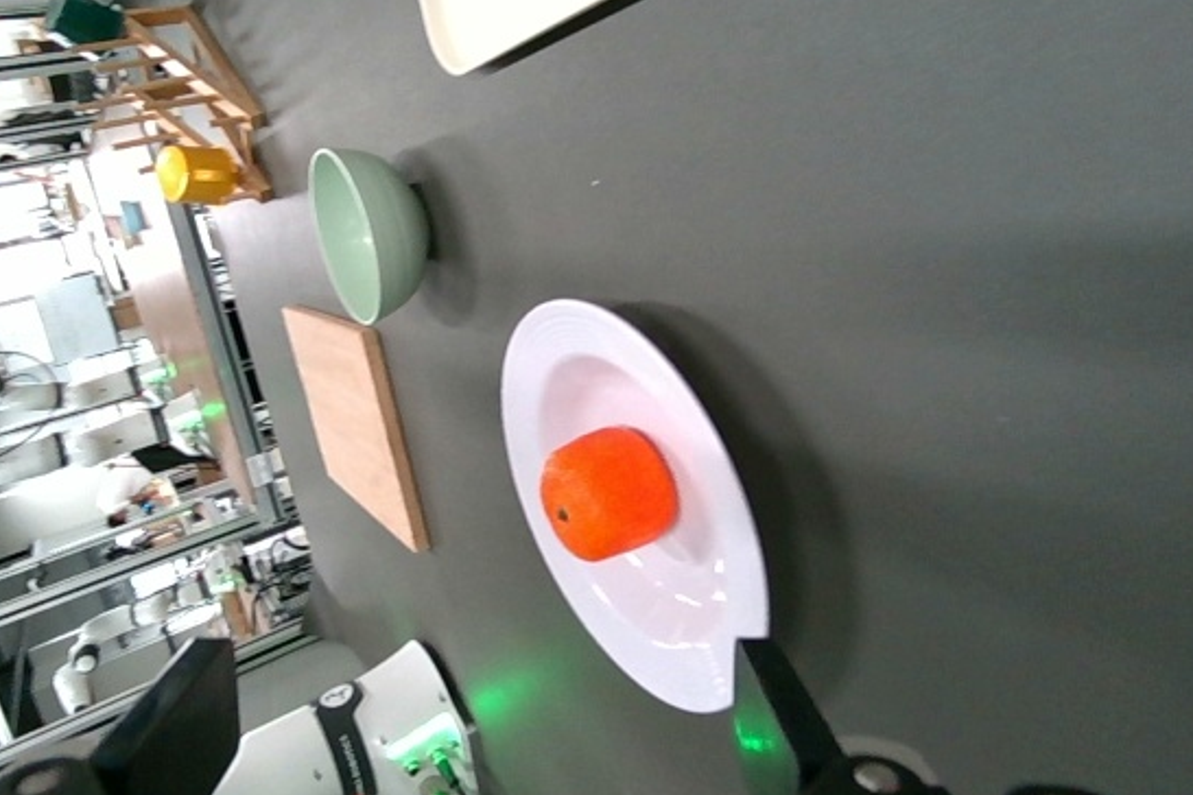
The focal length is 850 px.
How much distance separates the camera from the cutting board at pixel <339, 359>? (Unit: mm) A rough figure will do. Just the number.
912
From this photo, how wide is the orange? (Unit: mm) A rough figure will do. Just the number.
64
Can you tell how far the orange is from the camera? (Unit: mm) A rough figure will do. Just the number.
415
